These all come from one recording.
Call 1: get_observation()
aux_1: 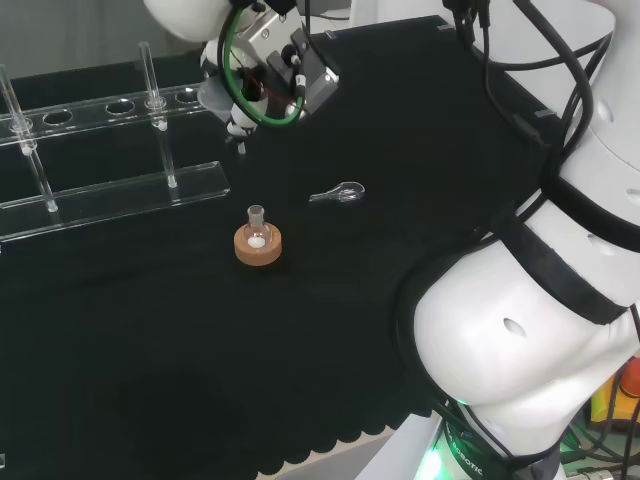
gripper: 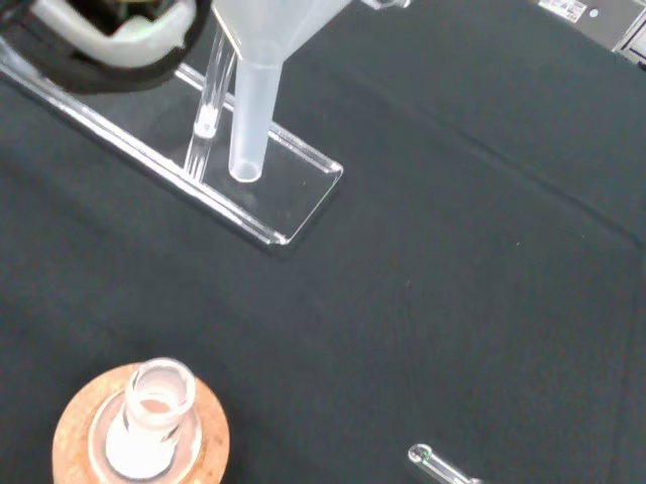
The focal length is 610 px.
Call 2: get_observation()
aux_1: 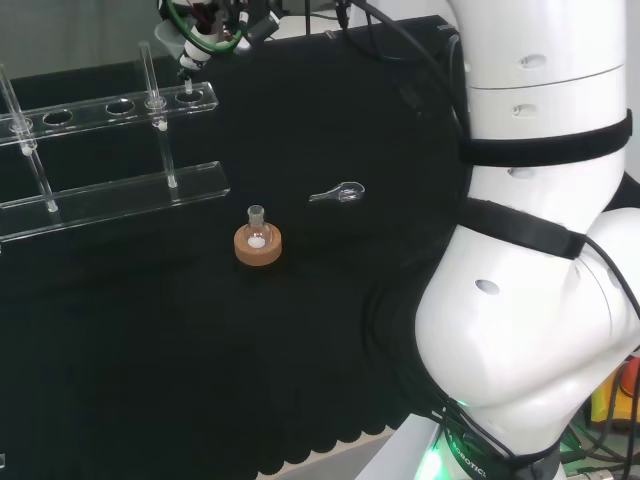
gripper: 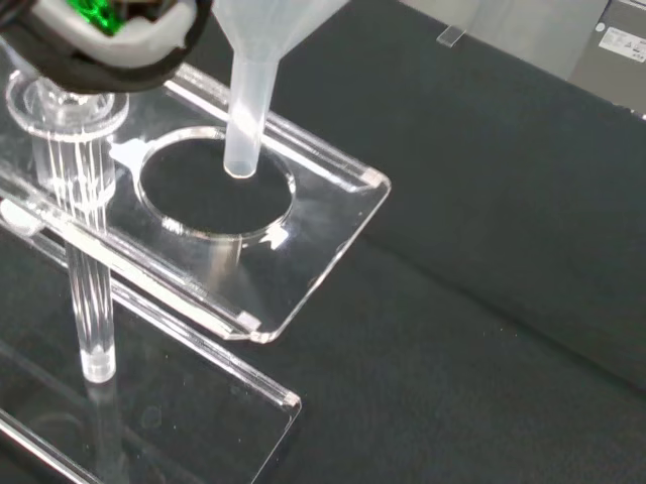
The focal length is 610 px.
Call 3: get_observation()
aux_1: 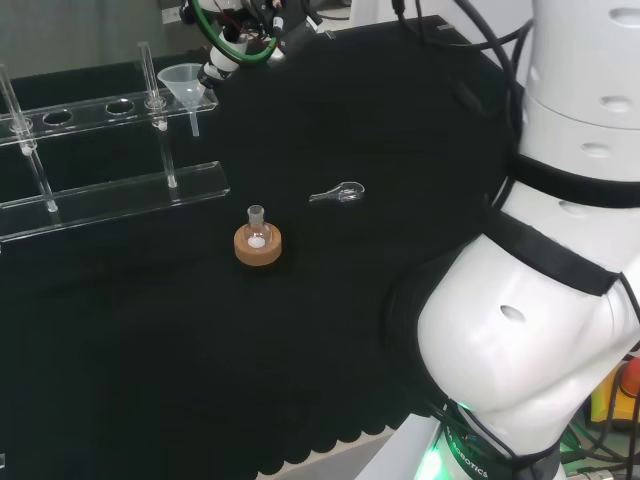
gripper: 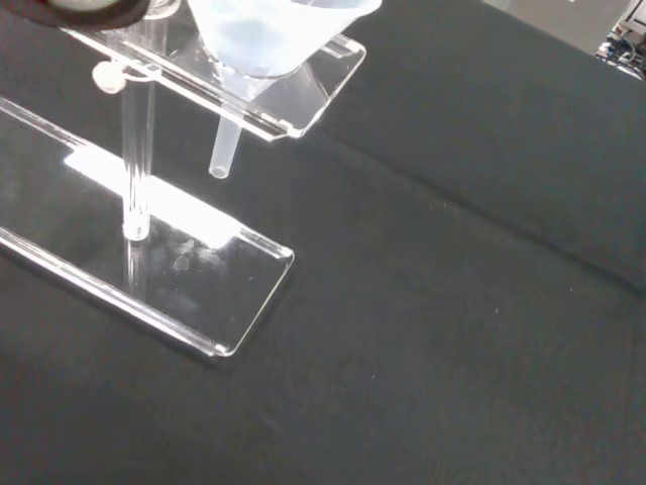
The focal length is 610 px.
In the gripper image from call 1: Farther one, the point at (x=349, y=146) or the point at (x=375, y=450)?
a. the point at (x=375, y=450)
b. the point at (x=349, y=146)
b

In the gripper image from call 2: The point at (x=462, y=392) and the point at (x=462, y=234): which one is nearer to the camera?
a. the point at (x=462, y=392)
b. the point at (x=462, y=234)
a

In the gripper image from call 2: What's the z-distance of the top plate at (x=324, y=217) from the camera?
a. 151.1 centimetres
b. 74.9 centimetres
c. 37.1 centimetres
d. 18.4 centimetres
d

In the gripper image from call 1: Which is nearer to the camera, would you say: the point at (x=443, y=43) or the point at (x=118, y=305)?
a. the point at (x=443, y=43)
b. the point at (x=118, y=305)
b

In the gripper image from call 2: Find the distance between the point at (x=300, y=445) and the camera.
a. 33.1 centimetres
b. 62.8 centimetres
a

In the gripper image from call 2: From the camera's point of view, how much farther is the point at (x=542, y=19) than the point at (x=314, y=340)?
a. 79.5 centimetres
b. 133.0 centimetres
a

